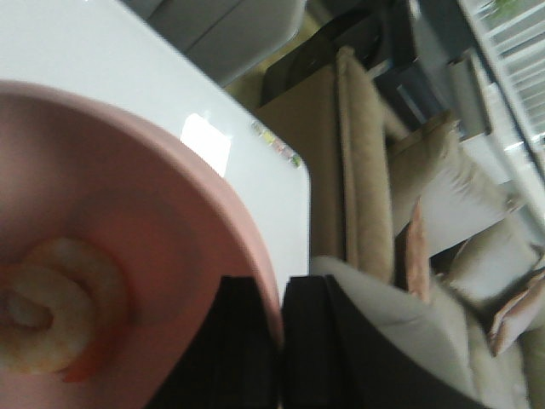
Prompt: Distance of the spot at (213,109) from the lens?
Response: 0.691 m

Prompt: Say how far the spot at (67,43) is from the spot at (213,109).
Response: 0.239 m

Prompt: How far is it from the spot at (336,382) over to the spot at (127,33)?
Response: 0.614 m

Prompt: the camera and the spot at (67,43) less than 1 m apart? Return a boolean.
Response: True

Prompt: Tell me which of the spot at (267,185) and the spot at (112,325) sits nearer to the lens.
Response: The spot at (112,325)

